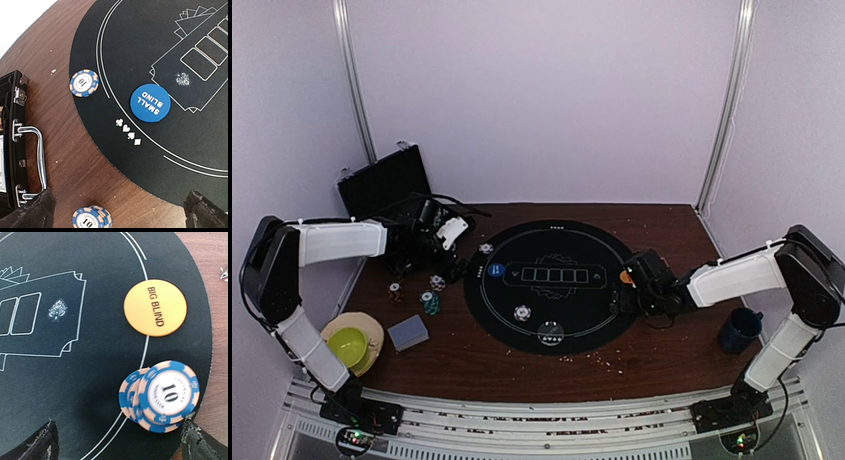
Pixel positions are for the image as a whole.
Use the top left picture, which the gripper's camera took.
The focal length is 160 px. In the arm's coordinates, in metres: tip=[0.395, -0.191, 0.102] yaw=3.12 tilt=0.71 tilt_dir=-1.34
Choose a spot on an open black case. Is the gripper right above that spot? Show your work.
Open black case: pixel (14, 157)
Spot straight below the gripper: (135, 183)
Gap right in the picture ≈ -0.165 m
Gap up in the picture ≈ 0.023 m
Picture right, in the arm's axes = (cos(yaw), sin(yaw)) = (cos(3.12), sin(3.12)) = (-1.000, 0.022)
Picture up, in the arm's axes = (-sin(yaw), cos(yaw)) = (-0.022, -1.000)
Move = gap right · picture right + gap up · picture up = -0.165 · (-1.000, 0.022) + 0.023 · (-0.022, -1.000) = (0.164, -0.027) m
New position = tip + move = (0.395, -0.191) + (0.164, -0.027) = (0.559, -0.218) m
Distance to move = √(0.164² + (-0.027)²) = 0.166 m
Lined up (within 0.02 m)? 0.166 ≥ 0.02, so no
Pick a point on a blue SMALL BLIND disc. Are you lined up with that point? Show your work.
Blue SMALL BLIND disc: pixel (149, 102)
Spot straight below the gripper: (135, 183)
Gap right in the picture ≈ 0.020 m
Gap up in the picture ≈ 0.094 m
Picture right, in the arm's axes = (cos(yaw), sin(yaw)) = (cos(3.12), sin(3.12)) = (-1.000, 0.022)
Picture up, in the arm's axes = (-sin(yaw), cos(yaw)) = (-0.022, -1.000)
Move = gap right · picture right + gap up · picture up = 0.020 · (-1.000, 0.022) + 0.094 · (-0.022, -1.000) = (-0.022, -0.094) m
New position = tip + move = (0.395, -0.191) + (-0.022, -0.094) = (0.373, -0.285) m
Distance to move = √((-0.022)² + (-0.094)²) = 0.097 m
Lined up (within 0.02 m)? 0.097 ≥ 0.02, so no
